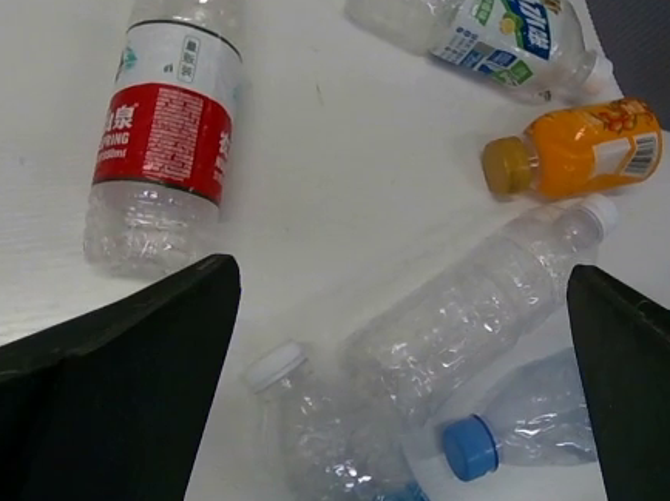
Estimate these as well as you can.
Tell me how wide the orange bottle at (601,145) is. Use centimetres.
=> Close to 5.8 cm.
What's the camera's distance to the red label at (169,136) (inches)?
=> It's roughly 11.7 in from the lens.
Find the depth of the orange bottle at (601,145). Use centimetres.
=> Maybe 40.2 cm.
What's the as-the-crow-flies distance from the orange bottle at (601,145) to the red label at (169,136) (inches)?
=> About 10.4 in apart.
